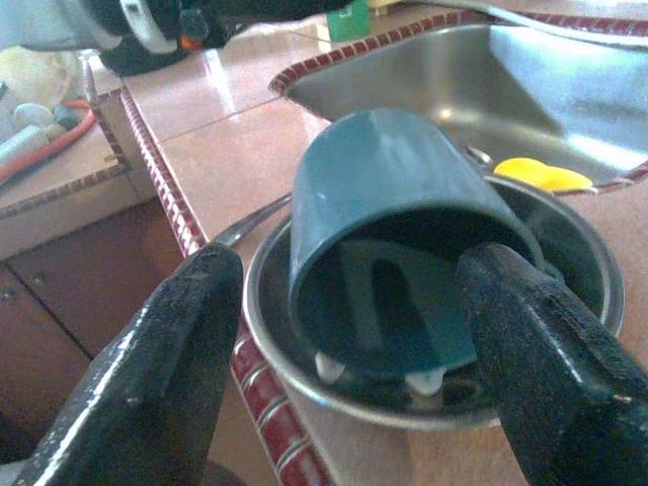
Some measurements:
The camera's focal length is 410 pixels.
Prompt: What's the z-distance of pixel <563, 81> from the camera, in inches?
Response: 19 inches

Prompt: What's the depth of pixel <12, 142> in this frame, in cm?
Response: 69 centimetres

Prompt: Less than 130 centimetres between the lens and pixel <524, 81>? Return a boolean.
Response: true

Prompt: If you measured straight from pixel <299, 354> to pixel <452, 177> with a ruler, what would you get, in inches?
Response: 3 inches

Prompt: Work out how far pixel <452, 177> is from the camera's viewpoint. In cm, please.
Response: 12 centimetres

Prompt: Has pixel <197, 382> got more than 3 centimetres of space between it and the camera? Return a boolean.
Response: true

